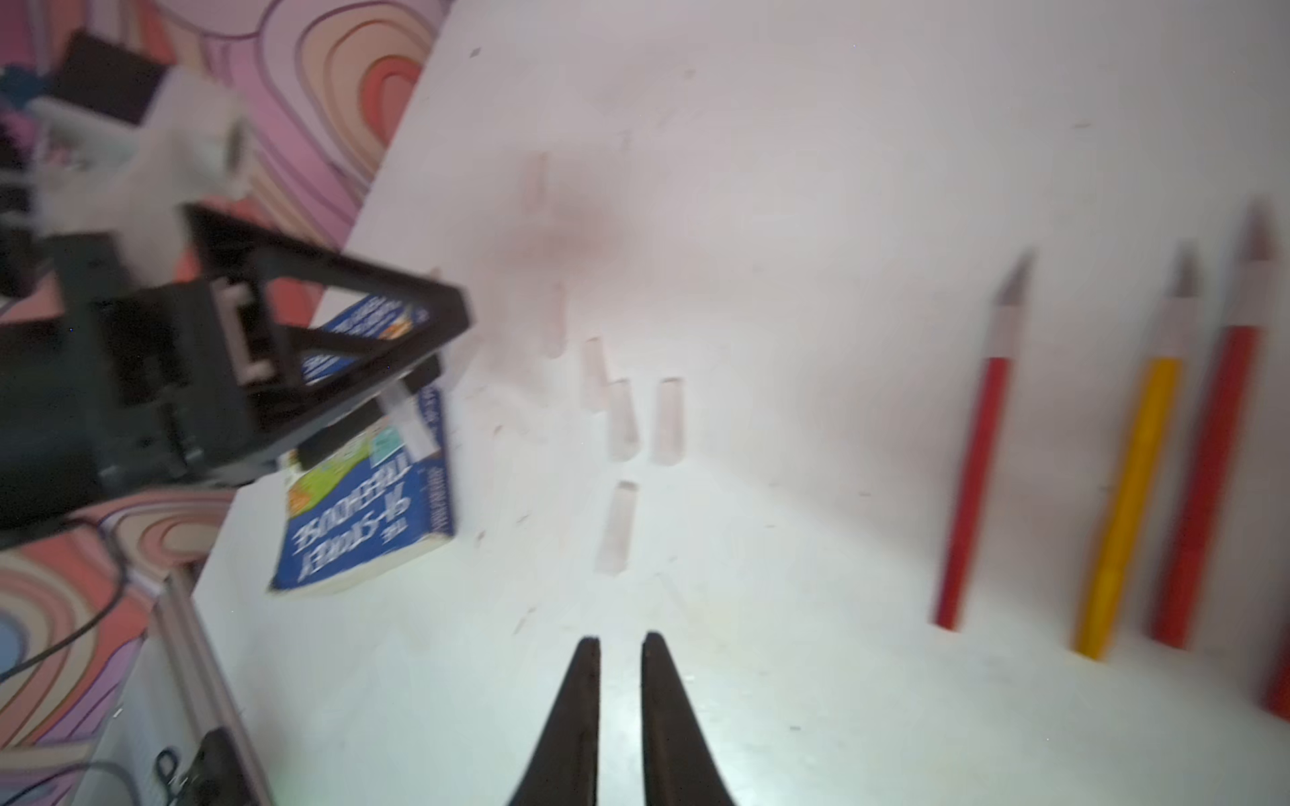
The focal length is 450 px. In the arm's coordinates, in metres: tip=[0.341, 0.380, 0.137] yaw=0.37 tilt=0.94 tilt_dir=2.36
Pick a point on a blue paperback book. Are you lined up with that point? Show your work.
Blue paperback book: at (369, 505)
Going straight down, the gripper lands at: (625, 659)
Gap right in the picture ≈ -0.248 m
Gap up in the picture ≈ 0.060 m
Picture right, in the arm's axes = (cos(yaw), sin(yaw)) = (cos(0.37), sin(0.37)) = (0.932, 0.362)
Picture up, in the arm's axes = (-sin(yaw), cos(yaw)) = (-0.362, 0.932)
Move = gap right × picture right + gap up × picture up = -0.248 × (0.932, 0.362) + 0.060 × (-0.362, 0.932) = (-0.253, -0.034) m
Target = tip + move = (0.341, 0.380) + (-0.253, -0.034) = (0.088, 0.346) m
Length of the move = √((-0.253)² + (-0.034)²) = 0.255 m
Lined up (within 0.02 m)? 0.255 ≥ 0.02, so no
